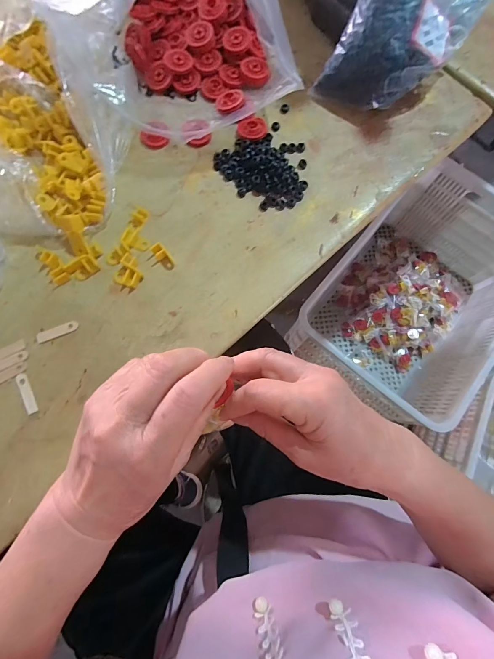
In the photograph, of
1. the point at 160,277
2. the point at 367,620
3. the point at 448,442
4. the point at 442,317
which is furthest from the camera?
the point at 442,317

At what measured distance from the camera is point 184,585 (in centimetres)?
37.4

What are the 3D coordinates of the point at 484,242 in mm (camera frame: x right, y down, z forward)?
(698, -256, 982)

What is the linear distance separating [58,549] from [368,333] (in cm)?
100.2

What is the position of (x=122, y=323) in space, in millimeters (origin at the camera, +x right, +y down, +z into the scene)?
(-122, -6, 329)

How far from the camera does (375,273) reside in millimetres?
1106

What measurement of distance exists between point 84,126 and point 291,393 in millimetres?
325

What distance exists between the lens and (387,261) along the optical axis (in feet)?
3.674

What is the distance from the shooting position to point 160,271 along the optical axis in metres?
0.343

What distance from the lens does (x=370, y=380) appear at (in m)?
0.743

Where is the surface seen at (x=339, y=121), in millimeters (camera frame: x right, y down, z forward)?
(108, -242, 390)

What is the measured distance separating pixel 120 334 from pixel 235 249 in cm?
14.4

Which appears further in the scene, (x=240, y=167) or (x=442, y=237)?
(x=442, y=237)

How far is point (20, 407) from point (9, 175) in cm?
22.4

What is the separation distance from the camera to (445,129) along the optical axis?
38.8cm

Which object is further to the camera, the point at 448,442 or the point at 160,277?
the point at 448,442

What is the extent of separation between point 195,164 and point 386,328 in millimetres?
859

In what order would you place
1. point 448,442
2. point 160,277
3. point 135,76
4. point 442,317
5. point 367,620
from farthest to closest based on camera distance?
point 442,317 > point 448,442 > point 135,76 > point 160,277 > point 367,620

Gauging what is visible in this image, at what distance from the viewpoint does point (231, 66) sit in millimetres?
389

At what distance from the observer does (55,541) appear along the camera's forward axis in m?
0.206

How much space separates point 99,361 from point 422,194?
1.040 m

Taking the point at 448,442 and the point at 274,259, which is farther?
the point at 448,442

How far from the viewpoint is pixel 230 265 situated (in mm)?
346
